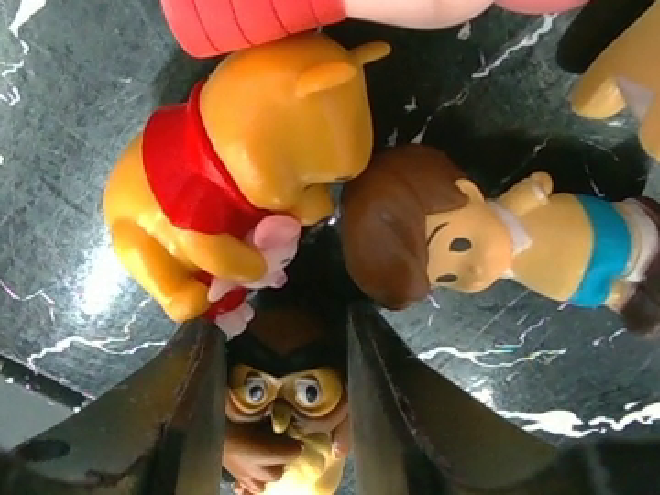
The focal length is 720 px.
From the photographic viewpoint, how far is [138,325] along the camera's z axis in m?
0.165

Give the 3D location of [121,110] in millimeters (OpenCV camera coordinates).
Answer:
(-36, -24, 123)

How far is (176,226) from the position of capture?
0.338ft

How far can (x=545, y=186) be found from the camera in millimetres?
113

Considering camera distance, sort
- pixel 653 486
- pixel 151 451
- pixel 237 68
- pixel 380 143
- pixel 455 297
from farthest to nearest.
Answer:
1. pixel 455 297
2. pixel 380 143
3. pixel 237 68
4. pixel 151 451
5. pixel 653 486

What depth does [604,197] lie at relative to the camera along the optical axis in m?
0.123

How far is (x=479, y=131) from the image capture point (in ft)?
0.383

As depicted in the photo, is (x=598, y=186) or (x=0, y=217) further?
(x=0, y=217)

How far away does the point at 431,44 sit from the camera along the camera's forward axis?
4.23 inches

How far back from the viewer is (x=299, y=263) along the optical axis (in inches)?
5.65

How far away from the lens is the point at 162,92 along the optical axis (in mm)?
120

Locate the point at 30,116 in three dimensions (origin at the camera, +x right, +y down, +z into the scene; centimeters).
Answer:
(-5.4, -2.4, 12.7)

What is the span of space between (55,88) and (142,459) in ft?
0.255

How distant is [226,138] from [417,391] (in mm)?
42

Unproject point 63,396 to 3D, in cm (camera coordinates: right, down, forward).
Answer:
(-7.1, 4.0, 19.0)

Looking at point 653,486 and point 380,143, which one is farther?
point 380,143

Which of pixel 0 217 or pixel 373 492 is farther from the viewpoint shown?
pixel 0 217

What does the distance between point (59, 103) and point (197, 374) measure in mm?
58

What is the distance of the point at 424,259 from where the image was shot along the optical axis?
107mm

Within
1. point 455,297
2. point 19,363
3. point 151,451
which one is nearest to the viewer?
point 151,451

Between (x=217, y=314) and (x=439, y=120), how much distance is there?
0.049 m

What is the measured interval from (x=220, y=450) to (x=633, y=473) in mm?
89
